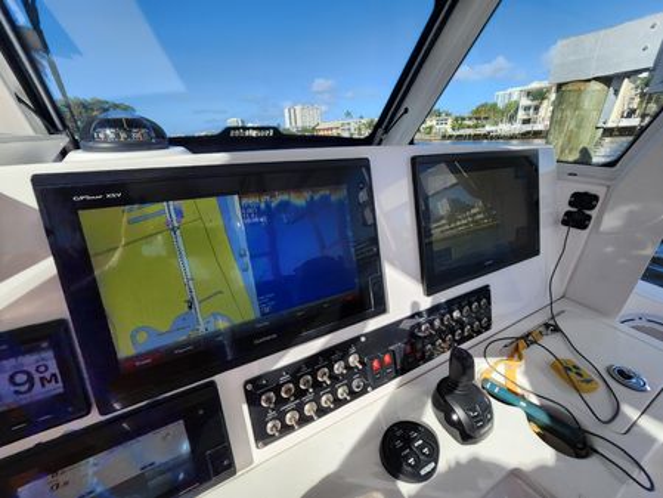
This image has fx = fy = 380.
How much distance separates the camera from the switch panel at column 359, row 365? 53.3 cm
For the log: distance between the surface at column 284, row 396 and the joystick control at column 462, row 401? 23.3 cm
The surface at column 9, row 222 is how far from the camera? 36.1 cm
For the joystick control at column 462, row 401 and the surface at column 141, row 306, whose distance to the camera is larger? The joystick control at column 462, row 401
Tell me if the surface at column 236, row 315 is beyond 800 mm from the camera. No
